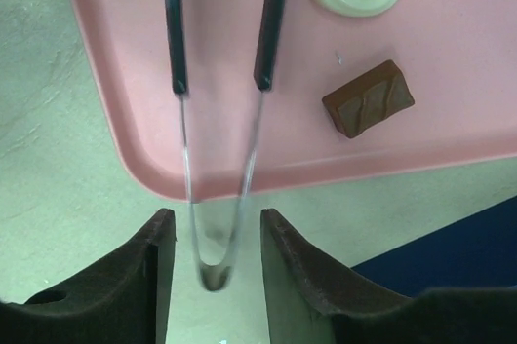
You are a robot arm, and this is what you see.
### Coming at the brown bar from the side opposite the gripper: is that from the right or left in the image?
A) right
B) left
A

### Someone directly behind the camera, looking where it looks, wants to face the brown bar. Should they turn right or left?
A) left
B) right
B

### To tow the pink tray at pixel 505,19 closer to the centre of the photo, which side of it should the rope be tied to, left or right?
A) right
B) left
B

